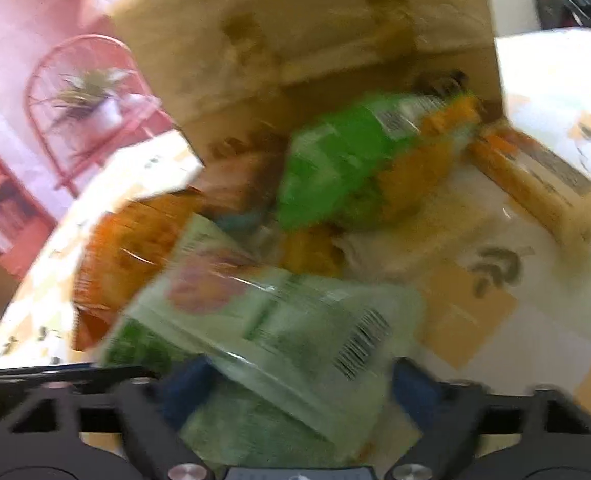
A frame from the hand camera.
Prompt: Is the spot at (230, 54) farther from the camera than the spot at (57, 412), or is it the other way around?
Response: the spot at (230, 54)

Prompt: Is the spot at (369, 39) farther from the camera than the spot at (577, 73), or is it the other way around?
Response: the spot at (577, 73)

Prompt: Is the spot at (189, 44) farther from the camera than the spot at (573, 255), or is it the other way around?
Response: the spot at (189, 44)

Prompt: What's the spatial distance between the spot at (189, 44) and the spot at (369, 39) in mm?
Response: 142 mm

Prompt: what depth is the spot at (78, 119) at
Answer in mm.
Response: 967 mm

